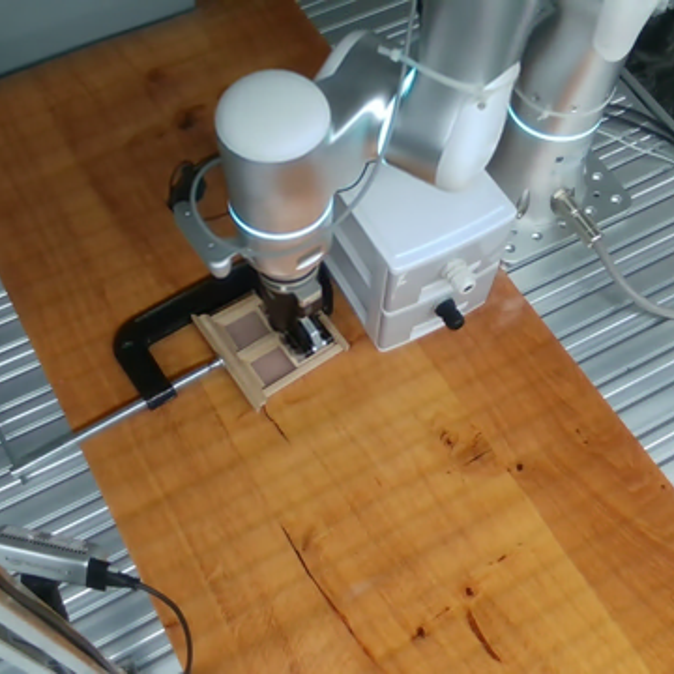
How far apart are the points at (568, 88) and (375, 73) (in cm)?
36.1
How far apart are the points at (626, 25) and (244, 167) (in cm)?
47.3
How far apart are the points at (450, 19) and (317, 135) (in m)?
0.139
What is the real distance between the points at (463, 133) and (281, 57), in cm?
16.5
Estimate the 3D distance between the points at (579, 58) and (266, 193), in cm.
44.7
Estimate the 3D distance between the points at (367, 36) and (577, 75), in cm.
32.6
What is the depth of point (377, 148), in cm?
77.6
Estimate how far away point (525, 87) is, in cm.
104.8
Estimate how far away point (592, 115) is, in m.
1.058
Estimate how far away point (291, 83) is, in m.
0.677
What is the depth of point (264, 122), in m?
0.669
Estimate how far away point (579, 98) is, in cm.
102.1
